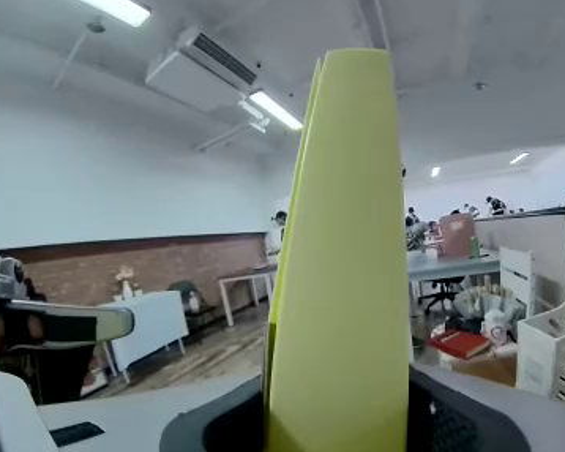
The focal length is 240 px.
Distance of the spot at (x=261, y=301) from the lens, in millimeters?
It's roughly 4486 mm from the lens.
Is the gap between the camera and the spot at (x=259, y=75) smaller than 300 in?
yes
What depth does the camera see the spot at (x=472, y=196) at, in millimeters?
Roughly 3862 mm.
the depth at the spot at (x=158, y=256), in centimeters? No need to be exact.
It's roughly 316 cm from the lens.
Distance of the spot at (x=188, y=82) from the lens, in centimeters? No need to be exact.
The depth is 231 cm.
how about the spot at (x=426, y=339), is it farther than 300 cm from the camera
no
